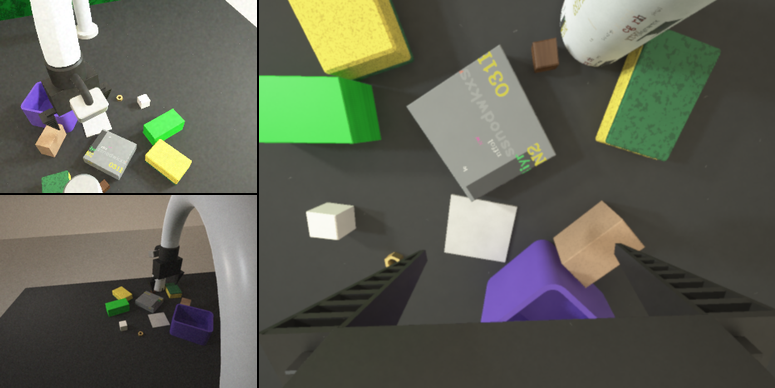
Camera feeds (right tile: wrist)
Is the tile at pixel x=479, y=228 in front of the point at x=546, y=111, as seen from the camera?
no
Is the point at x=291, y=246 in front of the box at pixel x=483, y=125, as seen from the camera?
no
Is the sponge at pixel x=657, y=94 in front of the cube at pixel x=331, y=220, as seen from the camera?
yes
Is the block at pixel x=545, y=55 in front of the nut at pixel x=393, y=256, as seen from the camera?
yes
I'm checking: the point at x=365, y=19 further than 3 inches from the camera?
yes
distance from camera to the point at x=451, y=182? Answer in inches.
8.9 inches
